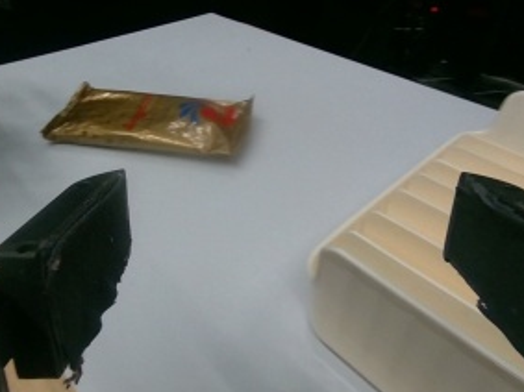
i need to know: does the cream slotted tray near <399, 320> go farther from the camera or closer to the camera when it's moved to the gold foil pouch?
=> farther
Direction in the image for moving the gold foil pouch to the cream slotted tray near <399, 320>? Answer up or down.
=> down
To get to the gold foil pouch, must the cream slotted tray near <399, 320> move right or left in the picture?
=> left
